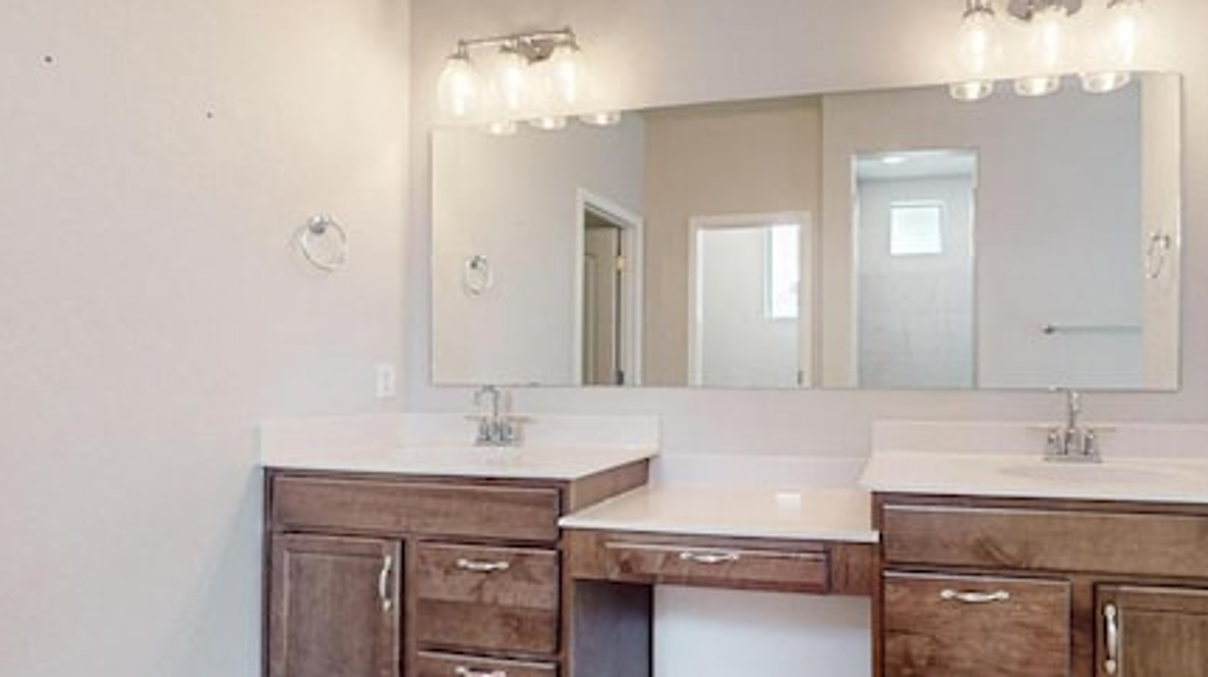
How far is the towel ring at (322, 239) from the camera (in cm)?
268.9
